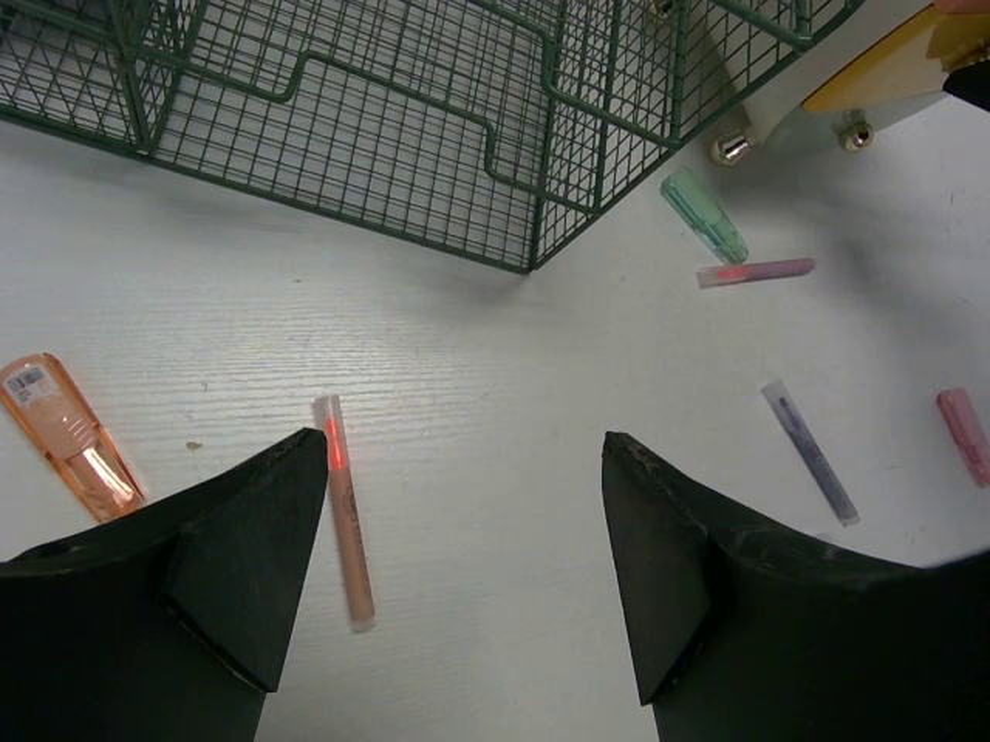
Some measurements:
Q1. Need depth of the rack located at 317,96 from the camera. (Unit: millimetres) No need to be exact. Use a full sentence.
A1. The rack located at 317,96 appears at a camera distance of 360 mm.

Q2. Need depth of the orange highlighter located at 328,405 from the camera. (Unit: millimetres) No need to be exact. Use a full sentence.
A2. The orange highlighter located at 328,405 appears at a camera distance of 322 mm.

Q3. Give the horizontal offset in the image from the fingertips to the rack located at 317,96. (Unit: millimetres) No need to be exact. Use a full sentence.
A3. For the fingers to line up with the rack located at 317,96, the hand should shift 95 mm left.

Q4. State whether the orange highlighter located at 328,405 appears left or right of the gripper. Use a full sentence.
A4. From the hand's current position, the orange highlighter located at 328,405 is to the left.

